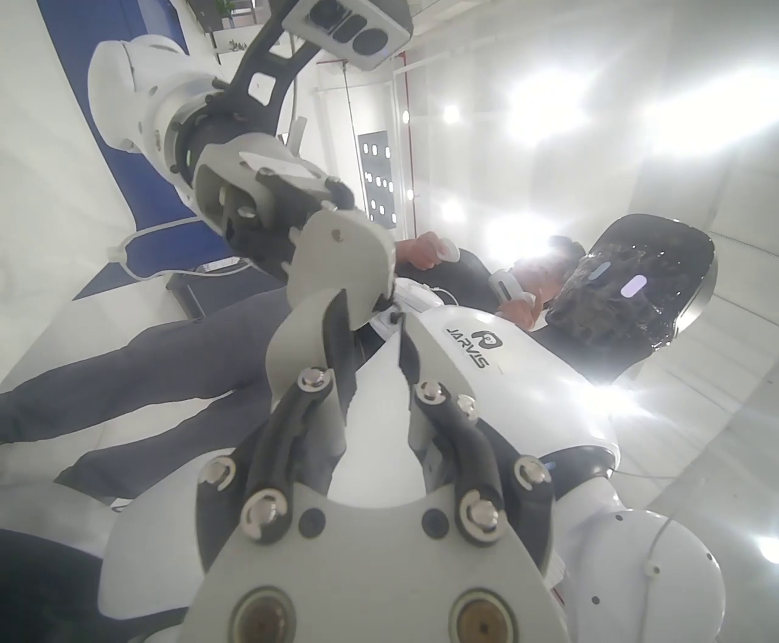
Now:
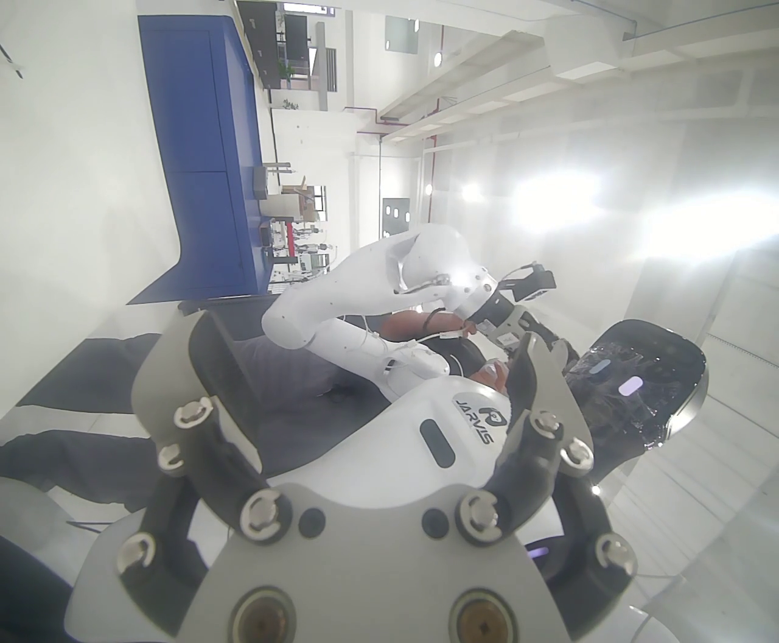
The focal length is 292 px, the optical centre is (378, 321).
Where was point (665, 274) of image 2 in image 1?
[664, 174]
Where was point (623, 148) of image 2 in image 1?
[610, 39]
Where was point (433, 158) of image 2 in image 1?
[405, 79]
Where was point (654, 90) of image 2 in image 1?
out of view
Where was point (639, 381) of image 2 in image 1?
[642, 279]
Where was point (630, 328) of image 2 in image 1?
[630, 224]
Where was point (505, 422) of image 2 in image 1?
[500, 343]
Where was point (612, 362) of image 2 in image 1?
[612, 264]
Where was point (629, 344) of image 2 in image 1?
[630, 242]
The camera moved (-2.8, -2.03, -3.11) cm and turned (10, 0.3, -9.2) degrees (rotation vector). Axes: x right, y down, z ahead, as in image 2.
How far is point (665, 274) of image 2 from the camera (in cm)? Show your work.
Match in image 1: (664, 174)
Lens distortion: too large to triangulate
Depth ~ 377.9 cm
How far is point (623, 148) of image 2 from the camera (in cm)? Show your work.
Match in image 1: (610, 39)
Lens distortion: too large to triangulate
Depth ~ 390.0 cm
